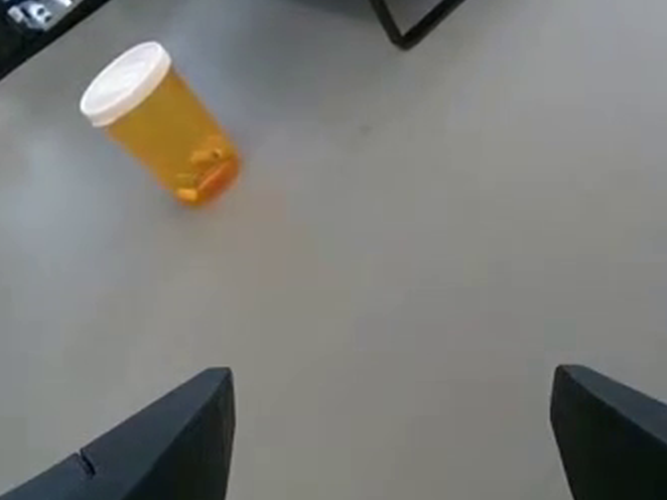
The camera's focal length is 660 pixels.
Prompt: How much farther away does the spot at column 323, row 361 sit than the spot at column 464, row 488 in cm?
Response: about 5.3cm

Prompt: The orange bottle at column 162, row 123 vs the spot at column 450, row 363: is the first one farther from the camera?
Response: yes

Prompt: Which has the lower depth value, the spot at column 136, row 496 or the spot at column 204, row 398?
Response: the spot at column 136, row 496

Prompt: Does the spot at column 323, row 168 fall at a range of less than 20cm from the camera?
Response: no

